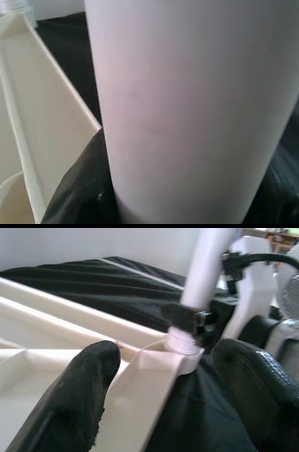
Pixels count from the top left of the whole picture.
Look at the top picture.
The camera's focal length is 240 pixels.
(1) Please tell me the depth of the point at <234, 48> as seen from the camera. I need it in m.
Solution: It's about 0.041 m away.
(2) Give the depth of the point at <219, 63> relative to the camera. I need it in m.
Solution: Looks like 0.043 m.
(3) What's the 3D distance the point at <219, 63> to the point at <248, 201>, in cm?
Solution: Roughly 3.6 cm.
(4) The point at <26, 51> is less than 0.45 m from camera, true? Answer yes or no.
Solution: yes
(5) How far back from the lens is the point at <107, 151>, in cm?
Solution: The depth is 5.9 cm.
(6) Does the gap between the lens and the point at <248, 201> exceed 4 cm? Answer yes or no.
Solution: yes
